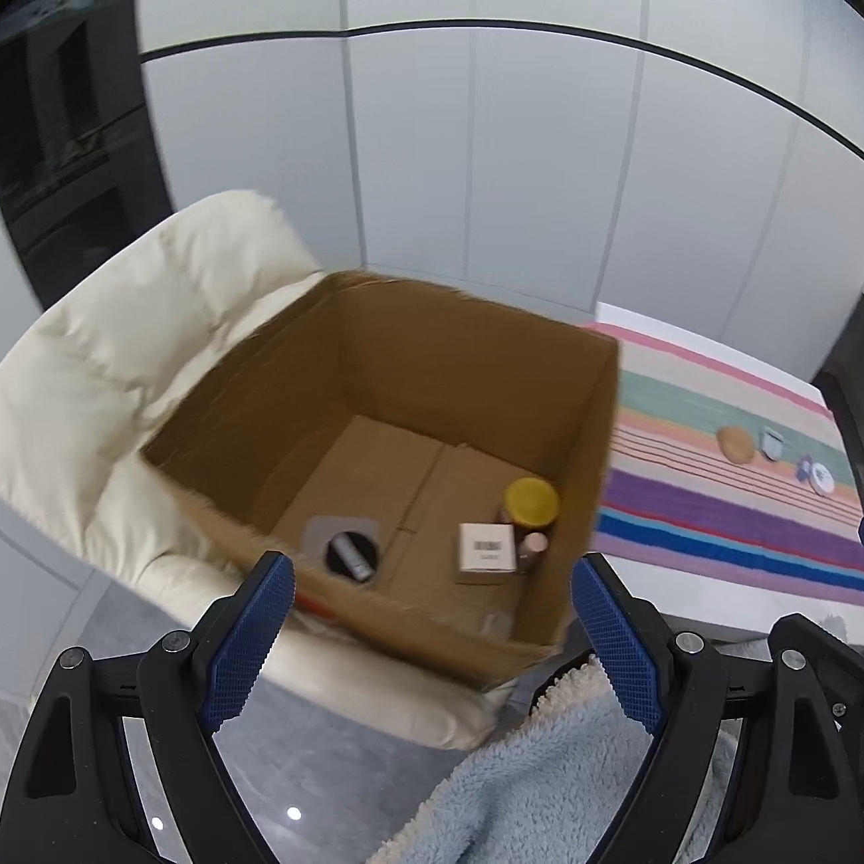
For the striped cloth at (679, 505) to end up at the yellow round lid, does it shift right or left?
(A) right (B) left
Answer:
B
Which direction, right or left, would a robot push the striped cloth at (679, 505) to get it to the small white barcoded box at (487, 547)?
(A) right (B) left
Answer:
B
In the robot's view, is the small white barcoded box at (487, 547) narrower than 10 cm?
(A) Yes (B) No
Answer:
A
